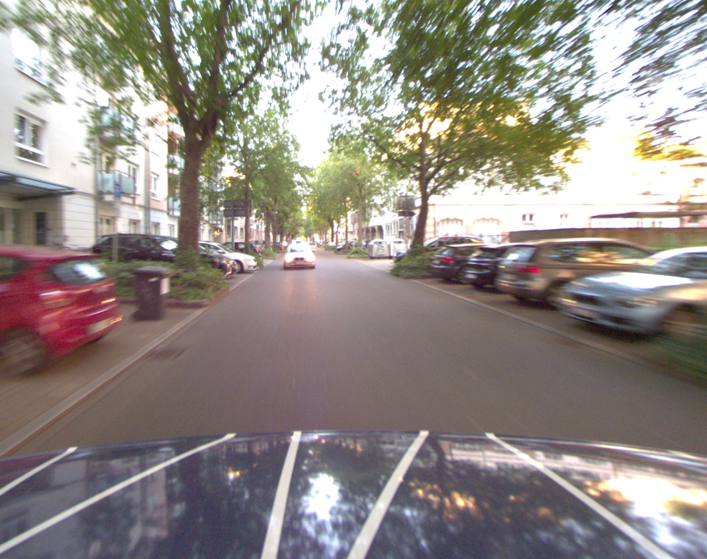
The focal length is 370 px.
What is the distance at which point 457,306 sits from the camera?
10.3m

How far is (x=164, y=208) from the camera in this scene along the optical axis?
2255 centimetres

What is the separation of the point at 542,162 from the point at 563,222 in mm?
28659

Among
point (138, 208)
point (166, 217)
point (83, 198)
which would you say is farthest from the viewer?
point (166, 217)

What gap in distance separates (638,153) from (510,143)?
2863mm

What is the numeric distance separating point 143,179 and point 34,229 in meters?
7.81

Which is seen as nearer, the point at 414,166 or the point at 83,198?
the point at 83,198

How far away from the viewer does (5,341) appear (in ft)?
12.1

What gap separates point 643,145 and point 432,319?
22.0 feet

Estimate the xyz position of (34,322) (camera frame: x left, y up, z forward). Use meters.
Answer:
(3.61, -0.51, 3.79)

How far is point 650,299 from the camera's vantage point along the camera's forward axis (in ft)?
20.6

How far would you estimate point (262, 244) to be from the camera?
36673 millimetres

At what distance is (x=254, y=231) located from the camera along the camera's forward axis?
70061 mm

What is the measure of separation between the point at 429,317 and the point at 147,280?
5.94 metres

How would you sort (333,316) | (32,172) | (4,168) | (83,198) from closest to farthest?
(333,316) → (4,168) → (32,172) → (83,198)

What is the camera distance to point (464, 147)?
14.1m

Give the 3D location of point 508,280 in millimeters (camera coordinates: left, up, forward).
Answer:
(-3615, 21, 9751)

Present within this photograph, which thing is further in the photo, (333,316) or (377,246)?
(377,246)

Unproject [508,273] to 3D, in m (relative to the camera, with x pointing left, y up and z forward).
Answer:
(-3.54, 0.17, 9.53)

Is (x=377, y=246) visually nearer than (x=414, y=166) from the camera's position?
No

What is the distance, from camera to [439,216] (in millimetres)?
33587

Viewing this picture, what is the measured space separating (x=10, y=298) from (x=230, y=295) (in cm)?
764

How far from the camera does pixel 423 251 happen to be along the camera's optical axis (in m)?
17.4
